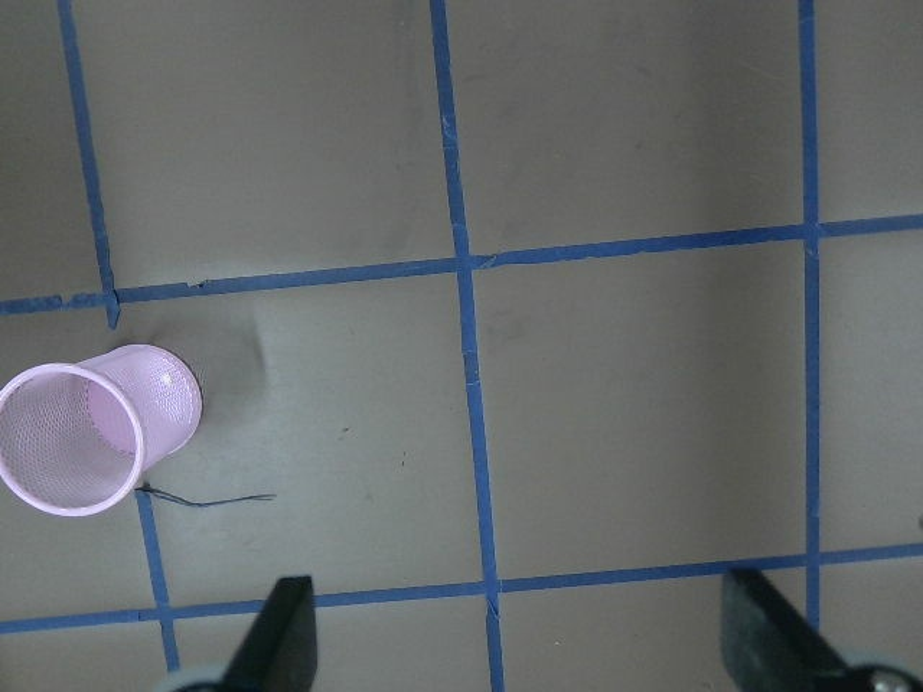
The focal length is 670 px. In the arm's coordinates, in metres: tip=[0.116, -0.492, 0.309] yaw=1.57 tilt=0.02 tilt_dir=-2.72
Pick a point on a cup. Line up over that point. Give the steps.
Cup: at (87, 433)
Spot straight below the gripper: (486, 386)
Offset right in the image: about -0.275 m
Offset up in the image: about -0.023 m
Image right, in the arm's axes = (cos(yaw), sin(yaw)) = (cos(1.57), sin(1.57)) = (0.001, 1.000)
Image up, in the arm's axes = (-sin(yaw), cos(yaw)) = (-1.000, 0.001)
Move = offset right * image right + offset up * image up = -0.275 * (0.001, 1.000) + (-0.023) * (-1.000, 0.001) = (0.023, -0.275) m
New position = tip + move = (0.116, -0.492) + (0.023, -0.275) = (0.139, -0.767) m
Length of the move = sqrt(0.023^2 + (-0.275)^2) = 0.276 m
Lined up already (within 0.02 m)? 0.276 >= 0.02, so no
